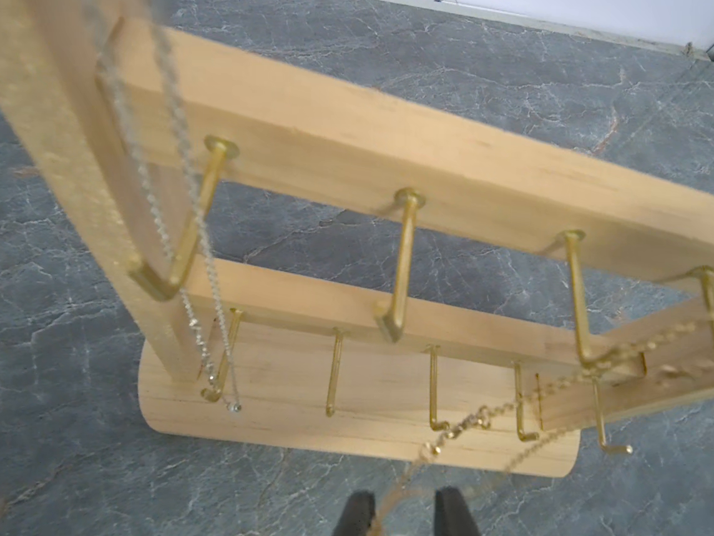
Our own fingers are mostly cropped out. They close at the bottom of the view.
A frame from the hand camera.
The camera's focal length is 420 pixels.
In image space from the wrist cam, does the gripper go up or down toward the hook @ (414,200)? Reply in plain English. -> Should be up.
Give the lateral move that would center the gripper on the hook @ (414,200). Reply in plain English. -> For the hook @ (414,200): 4 mm to the right.
